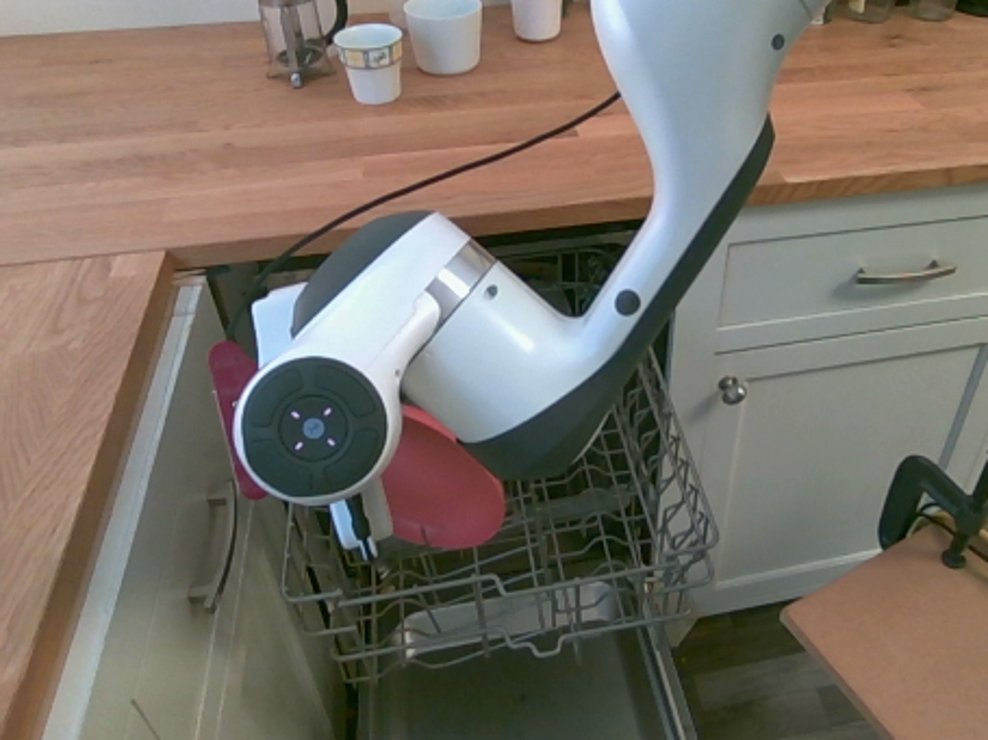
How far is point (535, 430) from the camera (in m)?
0.479
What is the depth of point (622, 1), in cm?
39.7
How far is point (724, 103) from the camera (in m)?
0.410
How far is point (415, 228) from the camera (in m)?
0.480
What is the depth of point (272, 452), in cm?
42.0
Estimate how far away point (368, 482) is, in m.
0.592
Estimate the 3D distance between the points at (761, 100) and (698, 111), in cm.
3.6
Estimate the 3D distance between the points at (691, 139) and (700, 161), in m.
0.012
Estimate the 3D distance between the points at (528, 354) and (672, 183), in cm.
12.7
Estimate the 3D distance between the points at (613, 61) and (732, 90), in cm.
5.9
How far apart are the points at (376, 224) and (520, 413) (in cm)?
13.5
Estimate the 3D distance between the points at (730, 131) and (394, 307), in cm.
19.6
